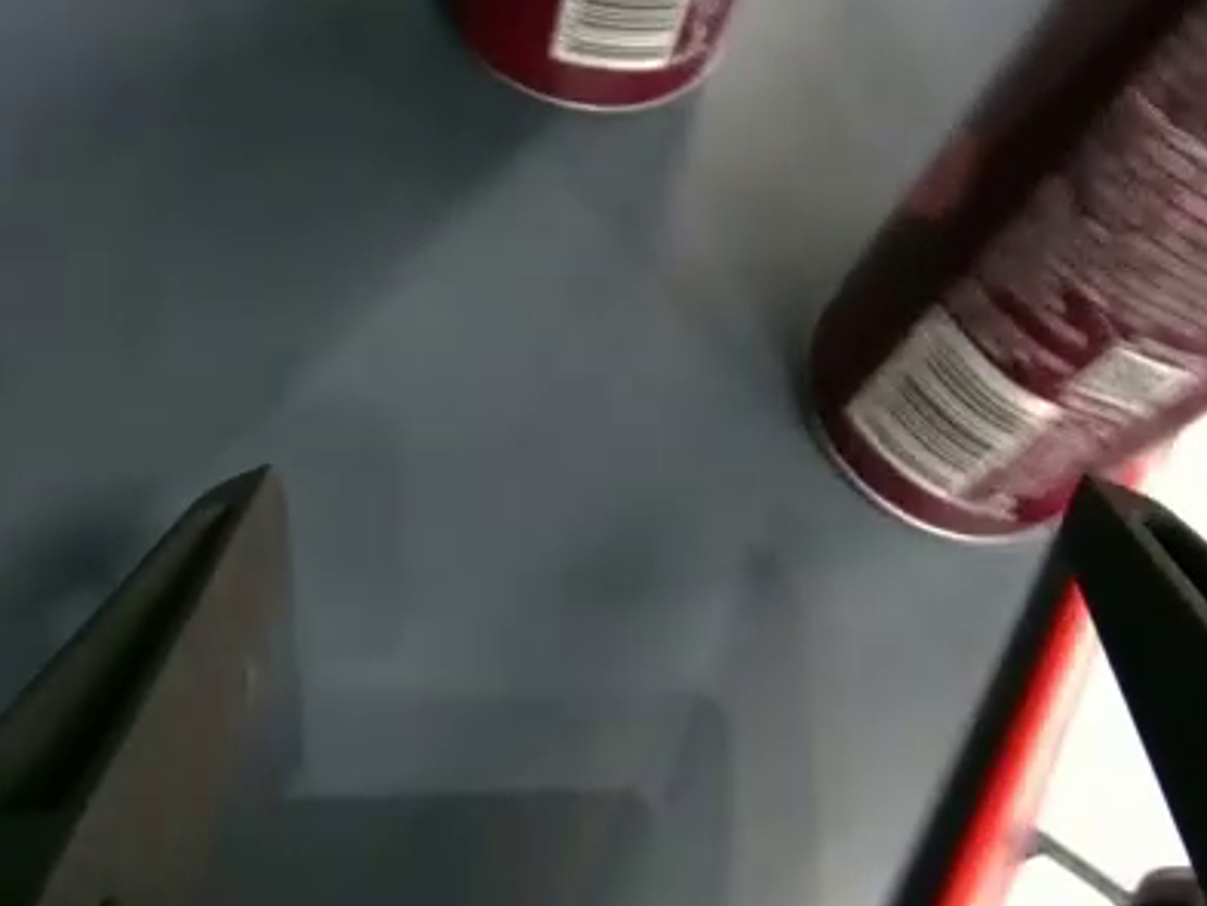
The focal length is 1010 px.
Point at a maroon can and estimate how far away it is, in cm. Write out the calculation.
Position in the image: (603, 44)
Endpoints: (468, 46), (717, 46)
Apparent size = 717 - 468 = 249 px
Actual size ~ 5.3 cm
Distance from the camera = focal length * actual size / apparent size = 1010 * 5.3 / 249 = 21.5 cm
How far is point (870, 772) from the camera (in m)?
0.168
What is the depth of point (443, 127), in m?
0.207
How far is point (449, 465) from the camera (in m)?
0.177
